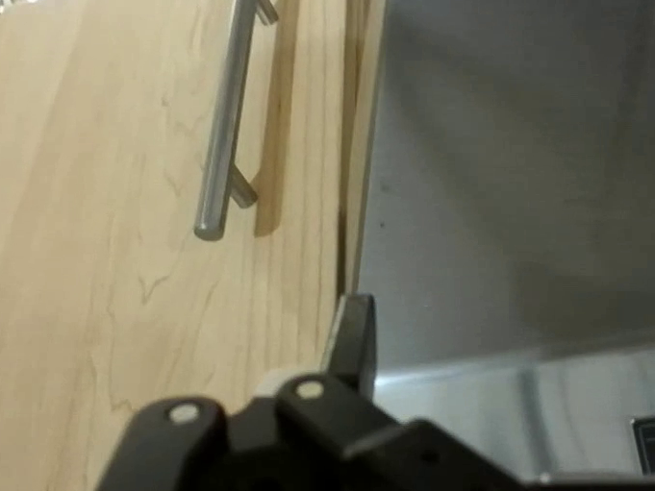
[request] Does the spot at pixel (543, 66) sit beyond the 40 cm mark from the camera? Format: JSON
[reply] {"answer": false}
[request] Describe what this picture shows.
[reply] A black gripper is in front of a light wood cabinet door with a metal bar handle, next to a grey metal surface.
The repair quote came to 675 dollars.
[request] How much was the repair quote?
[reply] 675 dollars
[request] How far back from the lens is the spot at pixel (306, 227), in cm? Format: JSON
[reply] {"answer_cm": 31.2}
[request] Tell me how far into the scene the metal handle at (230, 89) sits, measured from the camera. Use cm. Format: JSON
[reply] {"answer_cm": 33.3}
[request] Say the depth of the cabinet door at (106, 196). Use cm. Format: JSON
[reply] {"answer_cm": 36.9}
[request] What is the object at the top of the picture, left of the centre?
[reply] A metal bar handle
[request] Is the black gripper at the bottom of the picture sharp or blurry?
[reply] Blurry
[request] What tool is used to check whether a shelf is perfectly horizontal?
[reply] A spirit level
